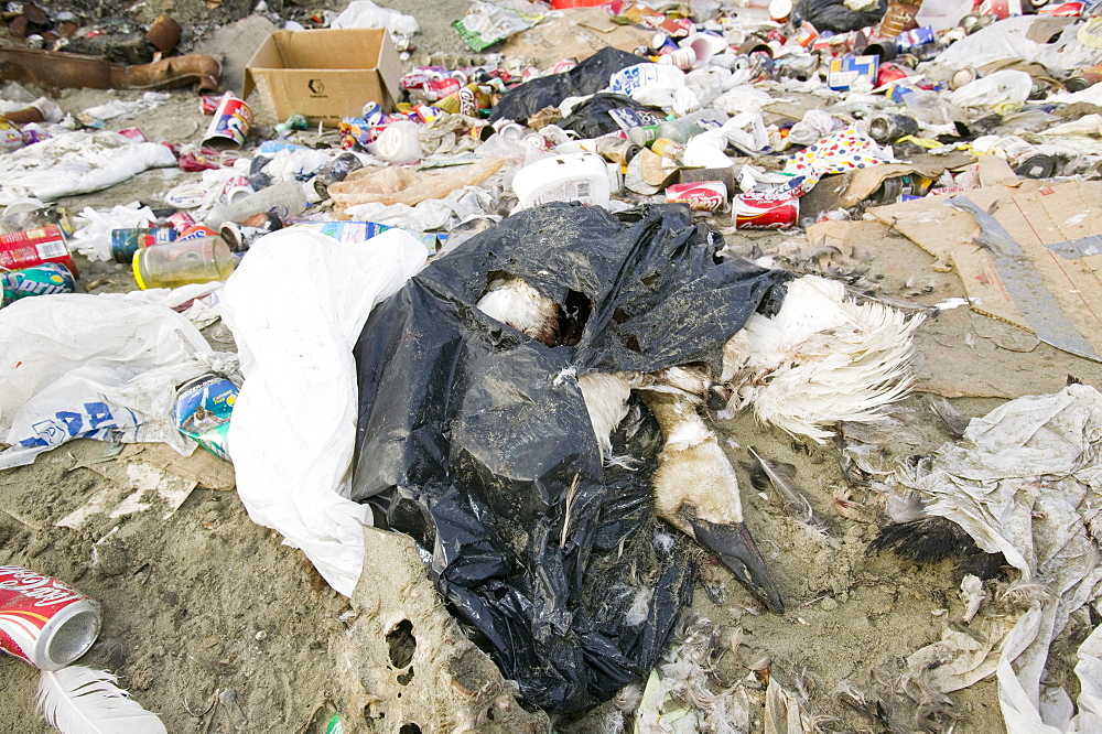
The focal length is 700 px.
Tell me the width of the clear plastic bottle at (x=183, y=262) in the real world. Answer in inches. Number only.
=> 2.7
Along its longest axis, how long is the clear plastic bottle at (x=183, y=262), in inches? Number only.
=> 6.3
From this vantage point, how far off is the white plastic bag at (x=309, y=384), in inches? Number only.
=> 27.0
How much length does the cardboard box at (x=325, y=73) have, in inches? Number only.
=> 16.6
